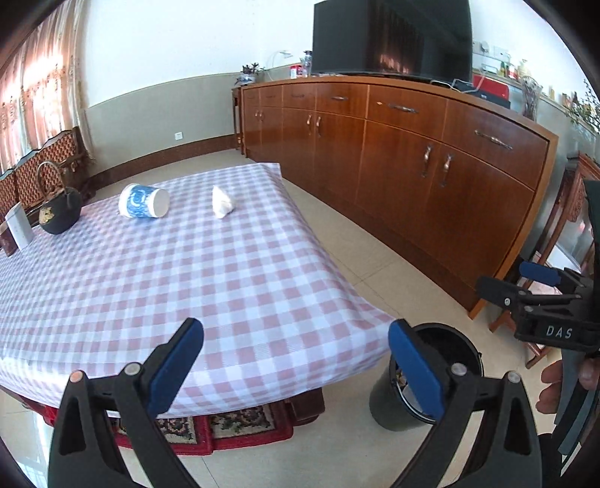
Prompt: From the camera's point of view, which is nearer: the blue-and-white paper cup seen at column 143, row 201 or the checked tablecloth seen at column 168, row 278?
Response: The checked tablecloth.

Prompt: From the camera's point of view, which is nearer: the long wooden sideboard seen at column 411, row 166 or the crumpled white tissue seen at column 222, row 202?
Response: The crumpled white tissue.

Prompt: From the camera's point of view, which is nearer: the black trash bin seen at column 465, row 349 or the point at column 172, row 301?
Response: The point at column 172, row 301.

